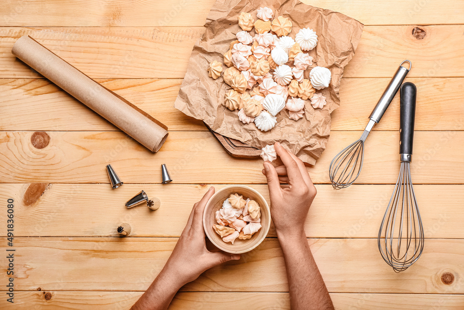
Estimate, in the real 3D scene, the distance from the ceramic bowl at x=218, y=205 to the rolled kraft paper at x=92, y=94. Use mm. Leave out the unit.

273

Estimate, in the real 3D scene, the distance from the bowl filled with meringue at x=236, y=219 to the pile of meringue cookie at x=270, y=70. Use mm. Leave out the unit.

250

For a 61 mm opening, is the rolled kraft paper at x=92, y=94 narrow enough? Reply YES or NO.

YES

how wide the ceramic bowl at x=218, y=205 is (mm)? Leave out the unit.

101

How long is the rolled kraft paper at x=92, y=94 please (mm)? Leave out the unit.

291

Let me know whether the pile of meringue cookie at x=270, y=70 exceeds 100 mm in width. Reply YES or NO.

YES

